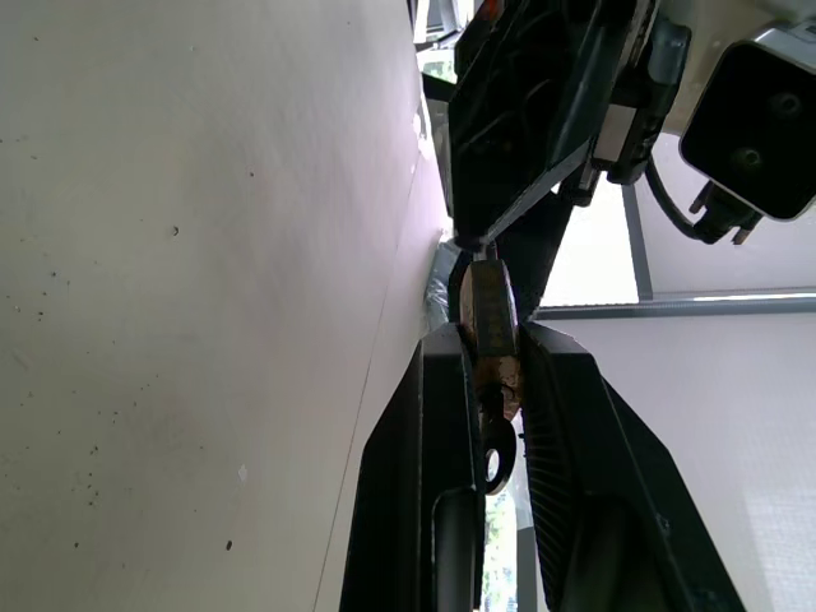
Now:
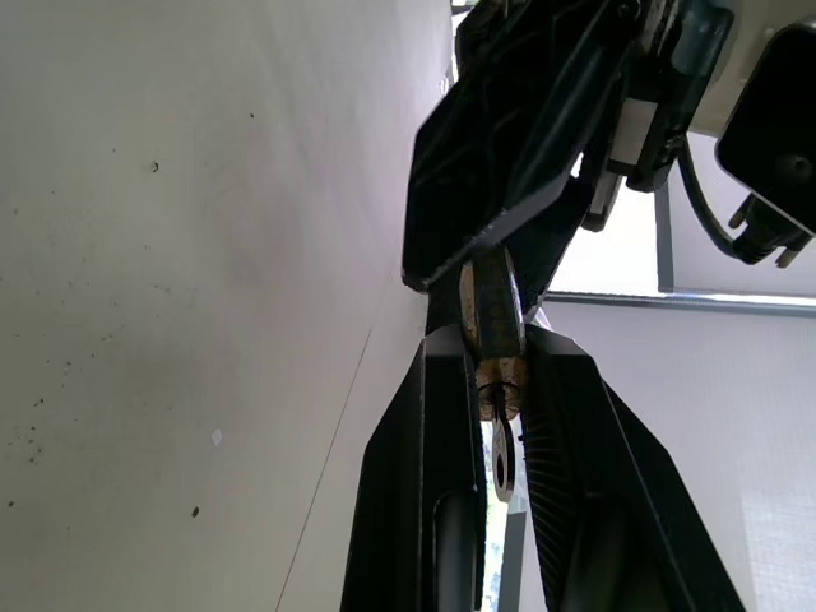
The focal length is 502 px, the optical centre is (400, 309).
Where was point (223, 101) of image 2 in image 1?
[227, 164]
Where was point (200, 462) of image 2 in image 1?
[229, 497]
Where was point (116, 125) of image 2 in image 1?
[142, 198]
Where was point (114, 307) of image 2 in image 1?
[148, 360]
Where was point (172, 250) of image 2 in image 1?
[193, 303]
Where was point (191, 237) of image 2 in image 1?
[208, 290]
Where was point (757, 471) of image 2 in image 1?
[754, 465]
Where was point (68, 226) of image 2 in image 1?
[108, 291]
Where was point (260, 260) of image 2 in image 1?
[268, 304]
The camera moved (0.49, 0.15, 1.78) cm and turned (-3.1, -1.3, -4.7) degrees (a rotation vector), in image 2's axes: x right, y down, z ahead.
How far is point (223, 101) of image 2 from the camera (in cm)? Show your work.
Same point in image 1: (227, 164)
Lens distortion: small
Corrected for the turn = (227, 164) rotated by (3.1, 1.3, 4.7) degrees = (250, 122)
Disparity in x = 250 - 223 = 27 px
Pixels from centre = 250 - 400 = -150 px
Depth = (focal length * move right - pixels from centre * move ahead) / disparity = (502 * 0.49 - (-150) * 1.78) / 27 = (245.98 - (-267)) / 27 = 512.98 / 27 = 19.0 cm
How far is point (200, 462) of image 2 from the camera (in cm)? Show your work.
Same point in image 1: (229, 497)
Lens distortion: small
Corrected for the turn = (229, 497) rotated by (3.1, 1.3, 4.7) degrees = (231, 452)
Disparity in x = 231 - 200 = 31 px
Pixels from centre = 231 - 400 = -169 px
Depth = (focal length * move right - pixels from centre * move ahead) / disparity = (502 * 0.49 - (-169) * 1.78) / 31 = (245.98 - (-300.82)) / 31 = 546.8 / 31 = 17.6 cm
